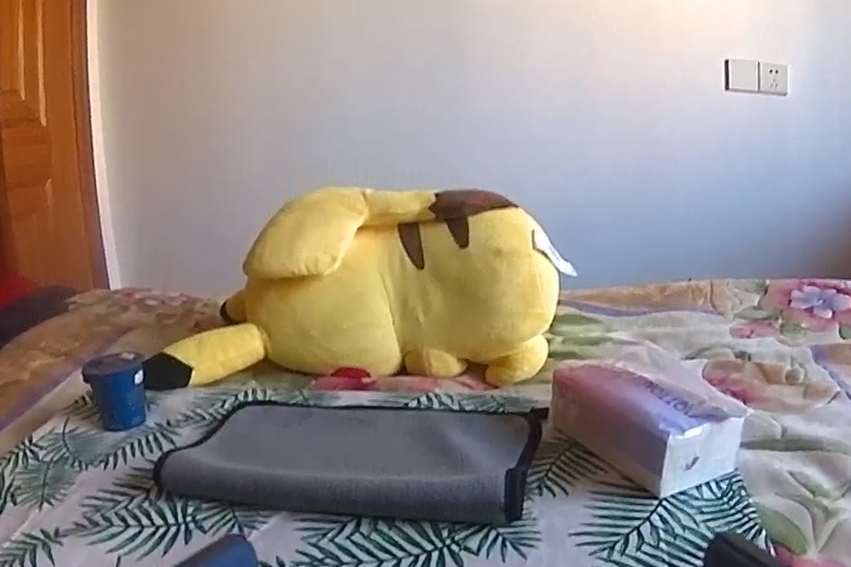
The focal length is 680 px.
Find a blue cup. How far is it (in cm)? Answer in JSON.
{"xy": [117, 384], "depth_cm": 59.0}
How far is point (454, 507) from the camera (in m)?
0.461
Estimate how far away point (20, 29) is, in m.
1.331
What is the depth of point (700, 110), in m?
1.567
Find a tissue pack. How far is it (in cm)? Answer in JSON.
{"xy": [665, 429], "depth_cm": 47.9}
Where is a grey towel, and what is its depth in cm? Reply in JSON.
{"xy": [387, 463], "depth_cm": 52.7}
